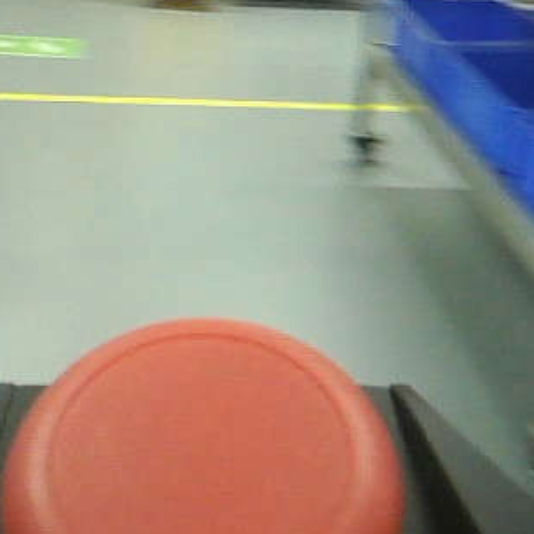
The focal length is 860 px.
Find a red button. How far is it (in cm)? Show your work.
Location: (203, 494)
Edge pixels: (2, 492), (400, 492)
Size in pixels = 400 − 2 = 398 px
Actual size ≈ 3.7 cm
Depth = focal length × actual size ÷ size in pixels = 860 × 3.7 ÷ 398 = 8.0 cm
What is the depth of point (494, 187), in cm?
176.2
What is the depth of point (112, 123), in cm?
297.4
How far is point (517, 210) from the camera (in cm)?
167.5
